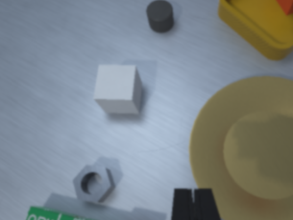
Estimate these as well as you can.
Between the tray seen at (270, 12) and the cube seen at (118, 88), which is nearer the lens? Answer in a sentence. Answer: Looking at the cube seen at (118, 88) and the tray seen at (270, 12), the camera sits closer to the cube.
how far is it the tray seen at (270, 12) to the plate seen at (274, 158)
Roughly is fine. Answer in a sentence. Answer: The estimated distance from the plate seen at (274, 158) to the tray seen at (270, 12) is 177 mm.
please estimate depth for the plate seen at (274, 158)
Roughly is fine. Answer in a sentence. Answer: From the lens, the plate seen at (274, 158) is about 239 mm away.
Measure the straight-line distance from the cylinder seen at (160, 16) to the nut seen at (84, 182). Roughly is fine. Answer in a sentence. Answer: The vector from the cylinder seen at (160, 16) to the nut seen at (84, 182) has a length of 195 mm.
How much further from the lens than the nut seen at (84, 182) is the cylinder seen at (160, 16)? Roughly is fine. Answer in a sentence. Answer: Taking the nut seen at (84, 182) as the reference, the cylinder seen at (160, 16) is farther away by 42 mm.
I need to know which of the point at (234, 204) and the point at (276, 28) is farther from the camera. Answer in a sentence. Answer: Checking the point at (234, 204) against the point at (276, 28), the farther from the camera turns out to be the point at (276, 28).
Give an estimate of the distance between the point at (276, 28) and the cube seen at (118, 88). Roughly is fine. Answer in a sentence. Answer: The point at (276, 28) and the cube seen at (118, 88) sit about 198 mm from each other.
